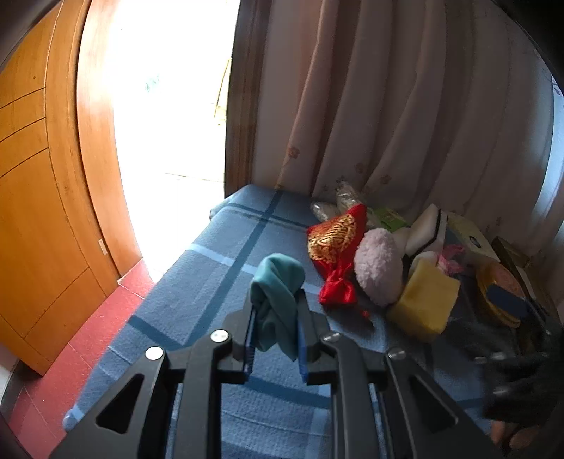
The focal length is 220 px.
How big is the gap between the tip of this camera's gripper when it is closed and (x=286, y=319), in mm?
38

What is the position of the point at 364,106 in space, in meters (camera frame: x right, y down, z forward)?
(0.125, -0.190, 0.243)

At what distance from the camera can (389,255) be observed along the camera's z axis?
6.82 inches

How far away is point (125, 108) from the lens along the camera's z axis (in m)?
0.70

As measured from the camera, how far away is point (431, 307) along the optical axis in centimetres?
15.1

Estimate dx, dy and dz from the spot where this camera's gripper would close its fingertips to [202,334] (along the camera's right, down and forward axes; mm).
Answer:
(-58, 39, 22)

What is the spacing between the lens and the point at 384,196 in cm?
32.9

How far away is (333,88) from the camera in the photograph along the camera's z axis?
0.24 m

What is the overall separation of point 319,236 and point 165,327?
0.583ft

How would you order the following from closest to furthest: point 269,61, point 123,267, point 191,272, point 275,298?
point 275,298 < point 191,272 < point 269,61 < point 123,267

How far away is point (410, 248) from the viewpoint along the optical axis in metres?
0.23

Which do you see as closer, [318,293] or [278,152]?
[318,293]

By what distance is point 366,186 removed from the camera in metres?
0.33

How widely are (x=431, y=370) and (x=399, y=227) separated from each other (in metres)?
0.21

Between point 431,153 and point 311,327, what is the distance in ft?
1.15

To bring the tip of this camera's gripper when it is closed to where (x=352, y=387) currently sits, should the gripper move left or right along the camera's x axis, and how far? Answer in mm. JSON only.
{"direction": "right", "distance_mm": 22}

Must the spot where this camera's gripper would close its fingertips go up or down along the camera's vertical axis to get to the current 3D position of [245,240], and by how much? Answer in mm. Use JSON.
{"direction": "up", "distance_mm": 35}

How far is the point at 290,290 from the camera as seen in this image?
10.5 cm

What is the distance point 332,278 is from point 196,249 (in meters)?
0.15

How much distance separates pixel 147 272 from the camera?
3.792ft

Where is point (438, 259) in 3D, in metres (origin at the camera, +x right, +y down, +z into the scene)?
(0.183, 0.021, 0.192)

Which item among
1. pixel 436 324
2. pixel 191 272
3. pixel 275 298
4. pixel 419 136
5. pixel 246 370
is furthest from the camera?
pixel 419 136

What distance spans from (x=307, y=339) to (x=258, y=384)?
0.09 metres

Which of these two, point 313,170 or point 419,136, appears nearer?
point 419,136

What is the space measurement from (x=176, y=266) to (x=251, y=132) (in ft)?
0.94

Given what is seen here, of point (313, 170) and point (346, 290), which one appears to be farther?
point (313, 170)

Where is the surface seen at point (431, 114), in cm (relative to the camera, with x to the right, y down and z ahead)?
(22.8, -18.6, 21.3)
